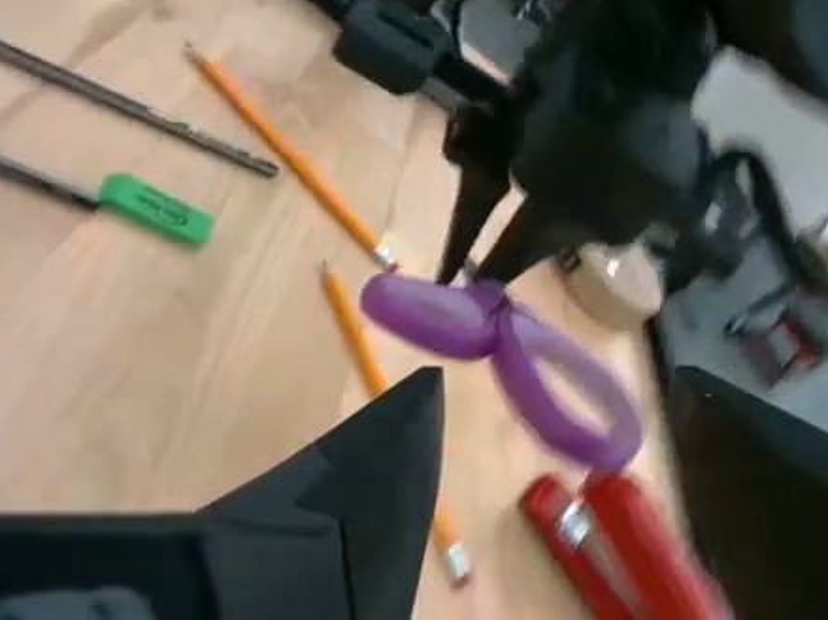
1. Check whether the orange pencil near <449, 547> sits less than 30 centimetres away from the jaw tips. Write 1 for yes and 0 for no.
1
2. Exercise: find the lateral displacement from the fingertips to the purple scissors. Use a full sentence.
Compared with the fingertips, the purple scissors sit off to the side by 1.9 centimetres to the left.
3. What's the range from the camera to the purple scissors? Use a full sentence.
The purple scissors appear at a camera distance of 16.3 centimetres.
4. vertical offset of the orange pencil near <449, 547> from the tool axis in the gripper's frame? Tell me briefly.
It's 17.7 centimetres down in the gripper's frame.
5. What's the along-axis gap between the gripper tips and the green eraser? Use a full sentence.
Along the gripper's pointing direction, the green eraser lies ahead of the fingertips by 18.6 centimetres.
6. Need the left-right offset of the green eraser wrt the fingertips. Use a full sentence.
Compared with the fingertips, the green eraser sits off to the side by 18.4 centimetres to the left.
